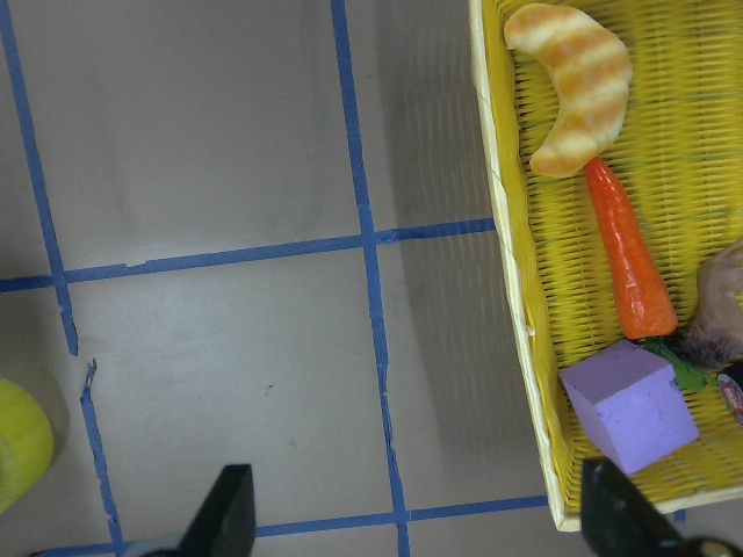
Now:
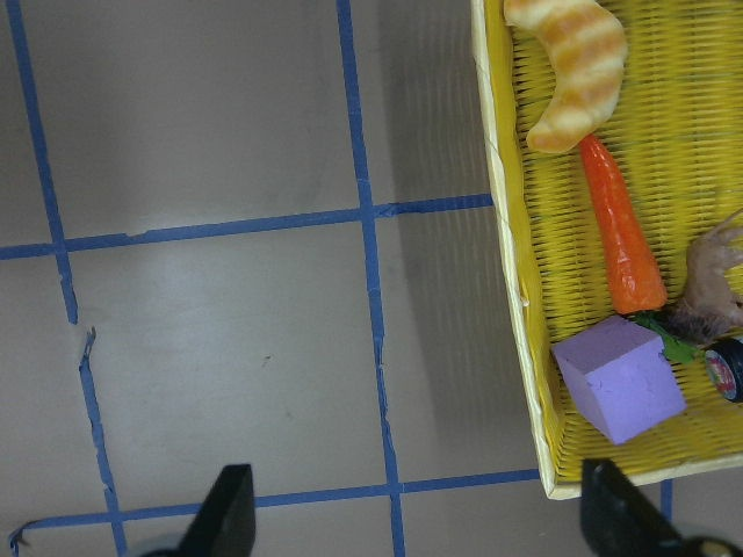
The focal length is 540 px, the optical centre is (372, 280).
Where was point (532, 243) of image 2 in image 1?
[537, 267]
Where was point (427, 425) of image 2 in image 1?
[434, 452]
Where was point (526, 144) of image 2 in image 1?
[529, 167]
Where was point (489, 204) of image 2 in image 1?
[492, 229]
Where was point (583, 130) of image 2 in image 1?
[588, 153]
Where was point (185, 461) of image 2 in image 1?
[188, 491]
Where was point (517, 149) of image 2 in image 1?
[520, 172]
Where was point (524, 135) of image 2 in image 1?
[527, 158]
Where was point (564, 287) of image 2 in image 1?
[572, 311]
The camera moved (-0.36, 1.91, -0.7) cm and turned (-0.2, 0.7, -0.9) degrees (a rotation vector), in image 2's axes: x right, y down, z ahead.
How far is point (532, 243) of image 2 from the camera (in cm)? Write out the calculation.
Same point in image 1: (537, 267)
Lens distortion: small
Corrected for the turn = (537, 267) rotated by (0.2, -0.7, 0.9) degrees = (530, 268)
Parallax in y = 268 − 243 = 25 px
Pixels from centre = 268 − 280 = -12 px
Depth = (focal length × move down − pixels from centre × move ahead) ÷ parallax = (540 × 1.91 − (-12) × (-0.7)) ÷ 25 = (1031.4 − 8.4) ÷ 25 = 1023 ÷ 25 = 40.9 cm
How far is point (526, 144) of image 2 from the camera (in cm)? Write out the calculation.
Same point in image 1: (529, 167)
Lens distortion: small
Corrected for the turn = (529, 167) rotated by (0.2, -0.7, 0.9) degrees = (524, 168)
Parallax in y = 168 − 144 = 24 px
Pixels from centre = 168 − 280 = -112 px
Depth = (focal length × move down − pixels from centre × move ahead) ÷ parallax = (540 × 1.91 − (-112) × (-0.7)) ÷ 24 = (1031.4 − 78.4) ÷ 24 = 953 ÷ 24 = 39.7 cm
